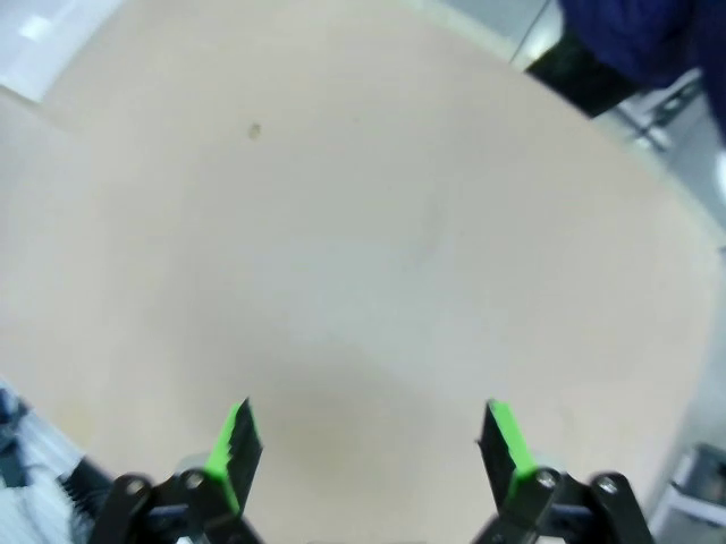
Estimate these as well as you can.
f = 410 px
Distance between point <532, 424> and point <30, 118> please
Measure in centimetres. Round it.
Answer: About 64 centimetres
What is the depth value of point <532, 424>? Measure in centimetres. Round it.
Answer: About 36 centimetres
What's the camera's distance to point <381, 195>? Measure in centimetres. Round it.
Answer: About 37 centimetres
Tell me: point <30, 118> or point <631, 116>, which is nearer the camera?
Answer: Point <30, 118>
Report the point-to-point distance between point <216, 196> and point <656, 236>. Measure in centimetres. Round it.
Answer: About 49 centimetres
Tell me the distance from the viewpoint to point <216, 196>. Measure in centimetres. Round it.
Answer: About 35 centimetres
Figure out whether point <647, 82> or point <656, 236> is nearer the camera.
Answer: Point <656, 236>
